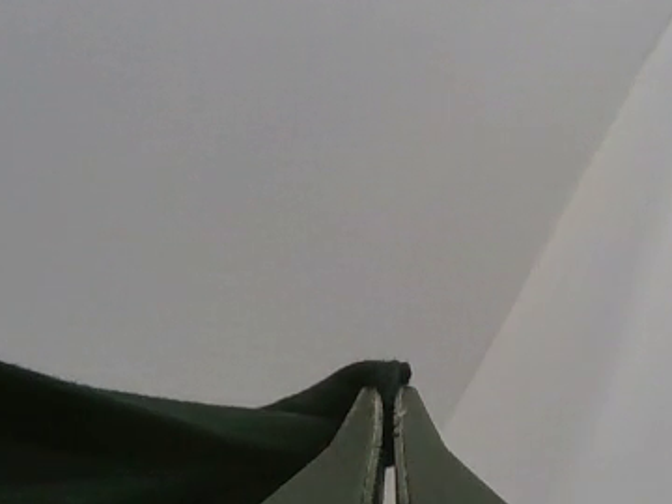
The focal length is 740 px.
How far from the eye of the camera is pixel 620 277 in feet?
1.954

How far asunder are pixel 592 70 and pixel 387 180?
215mm

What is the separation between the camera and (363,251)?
2.367ft

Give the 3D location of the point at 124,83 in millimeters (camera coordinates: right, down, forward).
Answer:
(-181, -144, 661)

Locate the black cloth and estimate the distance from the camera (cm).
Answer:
[25,404], 18.6 cm

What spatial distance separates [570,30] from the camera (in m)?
0.661

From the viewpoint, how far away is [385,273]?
2.394 feet

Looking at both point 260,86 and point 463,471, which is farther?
point 260,86

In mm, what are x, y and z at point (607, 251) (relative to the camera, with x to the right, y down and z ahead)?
(239, -1, 629)

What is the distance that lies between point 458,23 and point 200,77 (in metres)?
0.230

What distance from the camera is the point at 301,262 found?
722 millimetres

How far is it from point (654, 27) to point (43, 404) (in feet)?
2.126

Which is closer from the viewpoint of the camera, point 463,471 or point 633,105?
point 463,471

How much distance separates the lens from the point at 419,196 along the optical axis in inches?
27.79

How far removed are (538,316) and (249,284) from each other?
28.4 centimetres

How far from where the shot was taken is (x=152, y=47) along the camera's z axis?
65.4 cm

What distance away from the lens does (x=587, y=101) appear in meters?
0.681

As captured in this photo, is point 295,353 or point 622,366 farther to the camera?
point 295,353
